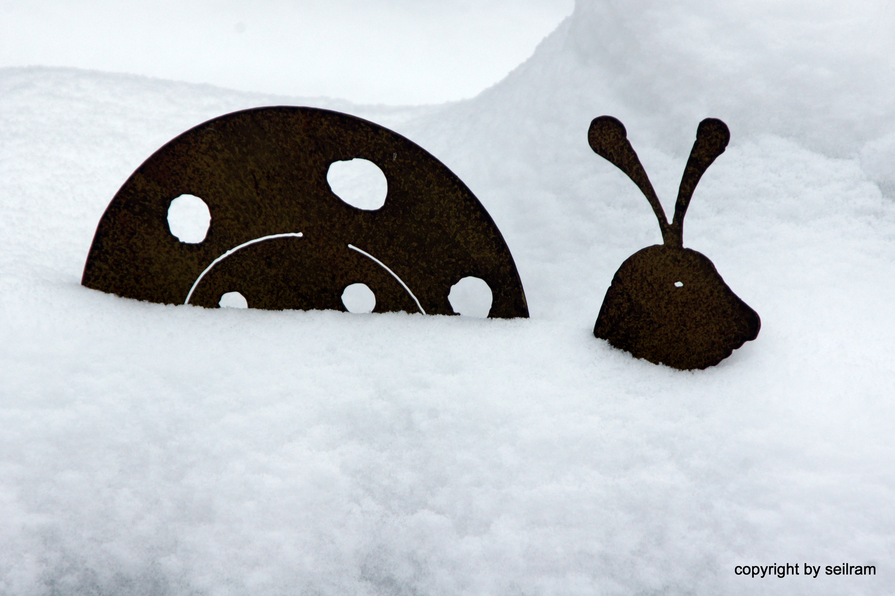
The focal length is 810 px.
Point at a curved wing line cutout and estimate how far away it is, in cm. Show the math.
Position in the image: (237, 248)
Edge pixels: (183, 300), (304, 234)
Apparent size = √((304 − 183)² + (300 − 234)²) = 138 px
Physical size ≈ 10.0 cm
Distance from the camera = focal length × physical size ÷ apparent size = 810 × 10.0 ÷ 138 = 58.7 cm
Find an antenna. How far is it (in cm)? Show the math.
Position in the image: (695, 170)
Edge pixels: (666, 242), (717, 118)
Apparent size = √((717 − 666)² + (242 − 118)²) = 134 px
Physical size ≈ 8.9 cm
Distance from the camera = focal length × physical size ÷ apparent size = 810 × 8.9 ÷ 134 = 53.8 cm
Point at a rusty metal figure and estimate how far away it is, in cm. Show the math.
Position in the image: (300, 221)
Edge pixels: (106, 211), (500, 235)
Apparent size = √((500 − 106)² + (235 − 211)²) = 395 px
Physical size ≈ 28.8 cm
Distance from the camera = focal length × physical size ÷ apparent size = 810 × 28.8 ÷ 395 = 59.1 cm
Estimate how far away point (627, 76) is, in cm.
73.0
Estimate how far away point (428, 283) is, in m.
0.598
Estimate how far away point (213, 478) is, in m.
0.450
